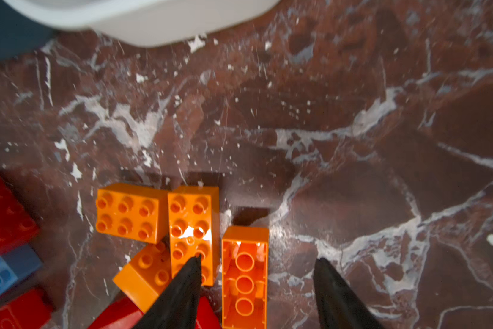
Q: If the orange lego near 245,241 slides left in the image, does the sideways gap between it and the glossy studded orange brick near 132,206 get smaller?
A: yes
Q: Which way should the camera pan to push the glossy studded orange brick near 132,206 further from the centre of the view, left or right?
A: right
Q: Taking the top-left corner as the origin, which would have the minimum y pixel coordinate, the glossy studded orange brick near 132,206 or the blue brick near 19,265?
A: the glossy studded orange brick
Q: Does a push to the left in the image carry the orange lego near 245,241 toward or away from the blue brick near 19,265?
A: toward
